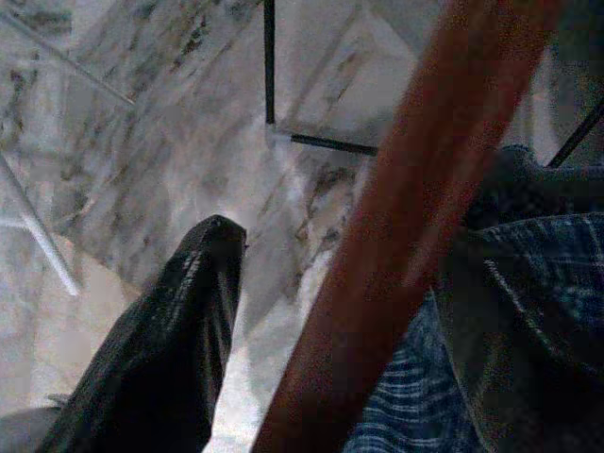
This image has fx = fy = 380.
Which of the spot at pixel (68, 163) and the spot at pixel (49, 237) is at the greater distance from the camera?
spot at pixel (68, 163)

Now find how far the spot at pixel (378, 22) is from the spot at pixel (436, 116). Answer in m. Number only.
0.925

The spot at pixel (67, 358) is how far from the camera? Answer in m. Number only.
0.715

